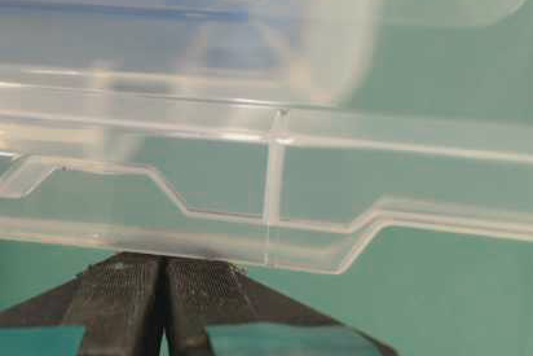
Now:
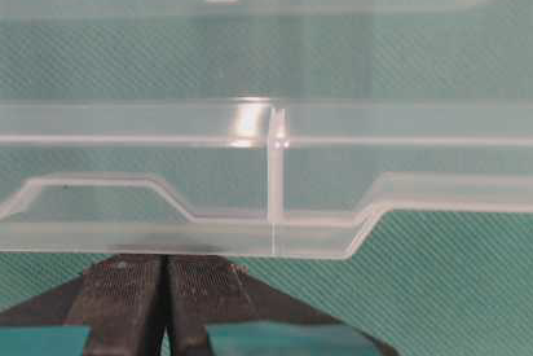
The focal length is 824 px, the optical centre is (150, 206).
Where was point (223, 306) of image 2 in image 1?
on the gripper
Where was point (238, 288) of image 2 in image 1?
on the gripper
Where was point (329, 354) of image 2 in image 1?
on the gripper
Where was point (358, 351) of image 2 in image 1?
on the gripper
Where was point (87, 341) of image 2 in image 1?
on the gripper
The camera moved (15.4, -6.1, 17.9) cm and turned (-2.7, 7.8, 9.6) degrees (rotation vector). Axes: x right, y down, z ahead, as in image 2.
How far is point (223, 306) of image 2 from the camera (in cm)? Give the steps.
Same point in image 1: it moves with the camera, so can't triangulate
Depth by eye ≈ 10.0 cm
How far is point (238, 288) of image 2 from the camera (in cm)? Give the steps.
Same point in image 1: it moves with the camera, so can't triangulate
Depth by eye ≈ 10.8 cm
